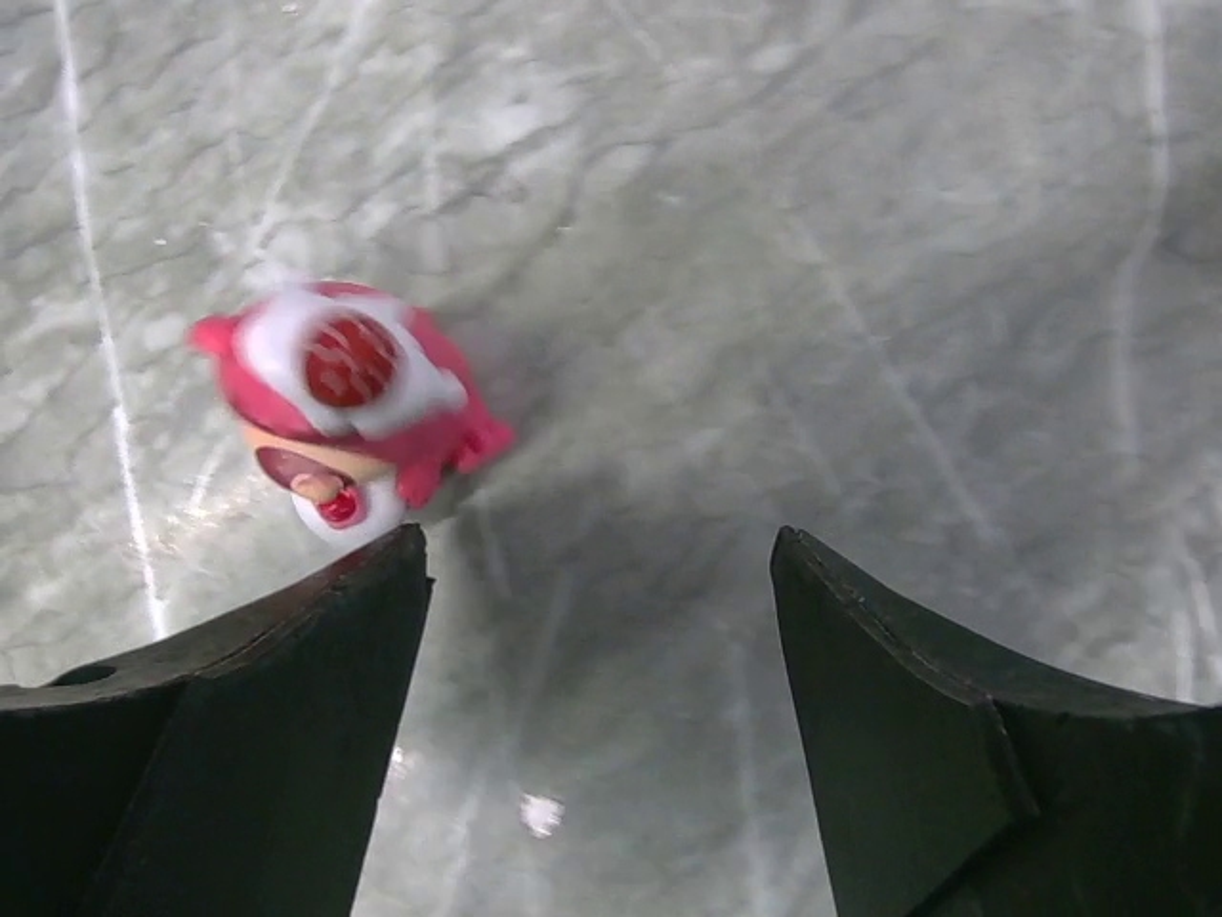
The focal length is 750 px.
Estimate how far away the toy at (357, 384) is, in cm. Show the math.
Actual size: about 3.6 cm
Endpoints: (252, 453), (440, 332)
Size in the image = sqrt((440 - 252)^2 + (453 - 332)^2) = 224 px
Distance from the camera = focal length * actual size / size in the image = 750 * 3.6 / 224 = 12.1 cm
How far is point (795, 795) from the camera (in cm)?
16.7
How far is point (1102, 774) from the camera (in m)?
0.048
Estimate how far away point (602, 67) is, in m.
0.157
